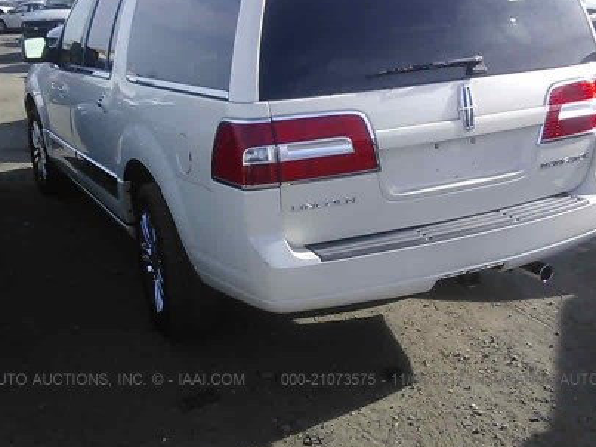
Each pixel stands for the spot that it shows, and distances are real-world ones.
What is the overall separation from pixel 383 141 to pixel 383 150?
38 mm

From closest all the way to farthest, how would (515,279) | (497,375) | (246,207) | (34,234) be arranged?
(246,207) < (497,375) < (515,279) < (34,234)

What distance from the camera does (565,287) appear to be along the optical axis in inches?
186

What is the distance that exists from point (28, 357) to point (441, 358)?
83.8 inches

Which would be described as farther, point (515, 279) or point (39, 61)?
point (39, 61)

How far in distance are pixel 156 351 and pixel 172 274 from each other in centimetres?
52

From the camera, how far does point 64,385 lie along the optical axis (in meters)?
3.74

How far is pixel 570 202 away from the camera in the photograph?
3.70 metres

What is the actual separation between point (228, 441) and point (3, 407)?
1.10 m

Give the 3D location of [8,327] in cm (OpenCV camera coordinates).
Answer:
(-165, 59, 435)

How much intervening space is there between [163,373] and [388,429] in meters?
1.17

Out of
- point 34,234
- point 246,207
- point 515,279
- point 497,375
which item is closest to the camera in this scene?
point 246,207

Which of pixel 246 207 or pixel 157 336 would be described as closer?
pixel 246 207

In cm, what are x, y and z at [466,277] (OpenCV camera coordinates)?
(75, 24, 347)

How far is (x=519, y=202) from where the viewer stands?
11.8 feet

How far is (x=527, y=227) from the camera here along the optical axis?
3.51m

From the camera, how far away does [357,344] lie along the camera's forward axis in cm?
409

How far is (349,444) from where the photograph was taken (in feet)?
10.7

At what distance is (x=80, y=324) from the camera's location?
4.38 m

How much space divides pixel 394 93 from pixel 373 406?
55.5 inches

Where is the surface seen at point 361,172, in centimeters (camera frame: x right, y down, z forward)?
(26, -21, 313)

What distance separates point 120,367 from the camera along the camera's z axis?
12.8ft

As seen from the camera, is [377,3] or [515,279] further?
[515,279]
